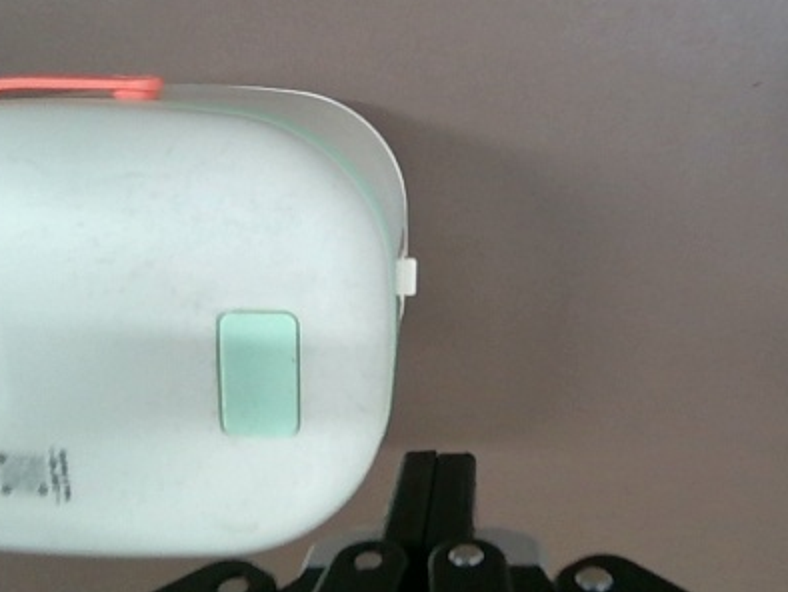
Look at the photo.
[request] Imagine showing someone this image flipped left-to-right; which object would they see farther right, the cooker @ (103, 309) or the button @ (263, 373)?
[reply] The cooker.
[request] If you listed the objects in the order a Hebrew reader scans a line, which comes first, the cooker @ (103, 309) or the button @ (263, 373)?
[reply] The button.
